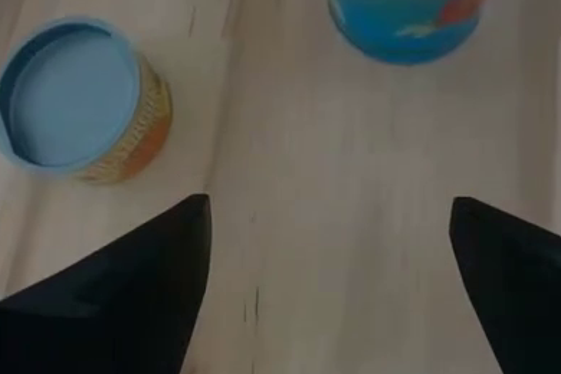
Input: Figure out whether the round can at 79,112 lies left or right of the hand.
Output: Left.
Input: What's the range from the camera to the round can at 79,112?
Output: 18.3 cm.
